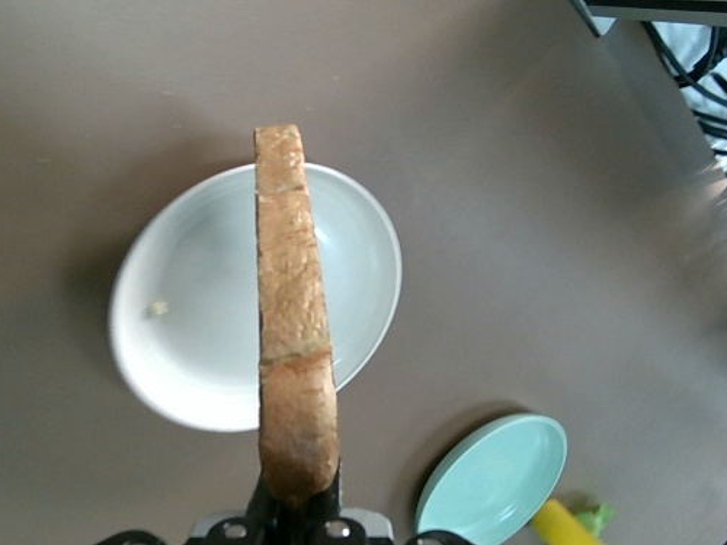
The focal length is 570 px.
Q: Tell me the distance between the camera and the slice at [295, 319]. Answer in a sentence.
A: From the look of it, the slice at [295, 319] is 142 mm from the camera.
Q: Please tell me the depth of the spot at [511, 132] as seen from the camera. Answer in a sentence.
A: In camera coordinates, the spot at [511, 132] has a depth of 443 mm.
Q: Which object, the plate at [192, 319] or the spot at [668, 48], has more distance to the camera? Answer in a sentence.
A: Checking the plate at [192, 319] against the spot at [668, 48], the farther from the camera turns out to be the spot at [668, 48].
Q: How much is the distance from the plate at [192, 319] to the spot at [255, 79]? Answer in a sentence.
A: Measured in 3D, the distance from the plate at [192, 319] to the spot at [255, 79] is 159 mm.
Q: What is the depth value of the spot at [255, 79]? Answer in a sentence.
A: The spot at [255, 79] has a depth from the camera of 328 mm.
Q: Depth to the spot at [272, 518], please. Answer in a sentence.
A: From the look of it, the spot at [272, 518] is 126 mm from the camera.
